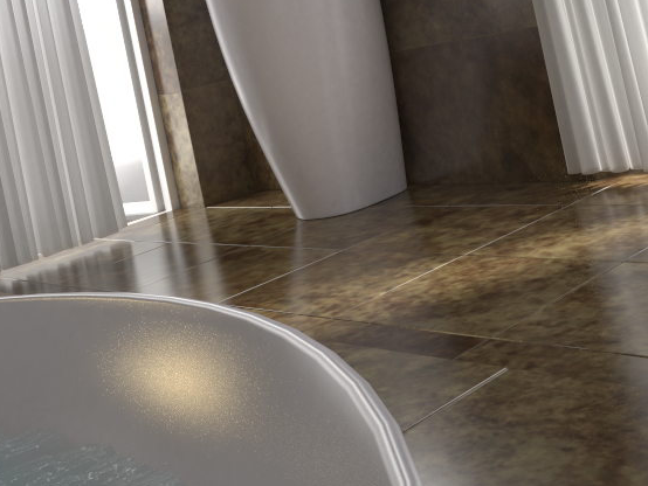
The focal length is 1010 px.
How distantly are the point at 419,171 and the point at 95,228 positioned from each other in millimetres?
917

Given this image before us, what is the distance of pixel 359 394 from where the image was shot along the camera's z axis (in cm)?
76

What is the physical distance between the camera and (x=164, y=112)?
3.21 m

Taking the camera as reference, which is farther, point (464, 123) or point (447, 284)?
point (464, 123)

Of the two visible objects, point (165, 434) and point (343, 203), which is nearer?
point (165, 434)

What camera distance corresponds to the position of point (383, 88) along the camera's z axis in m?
2.55

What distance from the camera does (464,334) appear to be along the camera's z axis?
153cm

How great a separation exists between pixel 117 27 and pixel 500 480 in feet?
8.67

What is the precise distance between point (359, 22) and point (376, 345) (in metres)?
1.10

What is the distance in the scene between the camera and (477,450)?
854 mm

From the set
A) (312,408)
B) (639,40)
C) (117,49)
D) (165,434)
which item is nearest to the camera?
(312,408)

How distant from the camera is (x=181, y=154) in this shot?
10.5 feet

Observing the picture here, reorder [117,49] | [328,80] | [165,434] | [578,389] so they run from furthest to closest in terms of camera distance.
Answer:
[117,49], [328,80], [165,434], [578,389]

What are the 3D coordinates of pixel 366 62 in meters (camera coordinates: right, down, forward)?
(0.11, -0.43, 2.48)

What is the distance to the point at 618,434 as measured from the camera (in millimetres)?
829

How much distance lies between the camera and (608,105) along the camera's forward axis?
2171 millimetres

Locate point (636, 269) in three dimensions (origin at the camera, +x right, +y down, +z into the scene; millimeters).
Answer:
(475, 34, 1640)

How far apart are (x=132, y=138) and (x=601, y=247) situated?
189 cm

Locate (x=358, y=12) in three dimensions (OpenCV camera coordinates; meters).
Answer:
(0.09, -0.55, 2.44)

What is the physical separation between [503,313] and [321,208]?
1.05 m

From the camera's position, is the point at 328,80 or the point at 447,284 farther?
the point at 328,80

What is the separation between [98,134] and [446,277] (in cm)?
142

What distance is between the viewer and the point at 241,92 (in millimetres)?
2536
